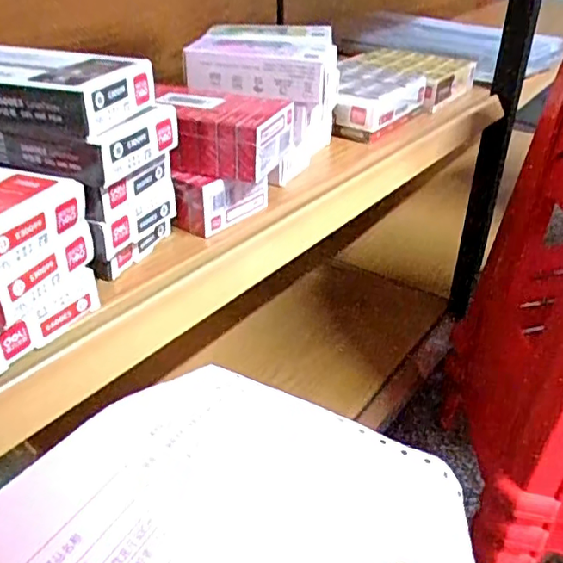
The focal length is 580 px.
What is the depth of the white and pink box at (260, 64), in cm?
47.6
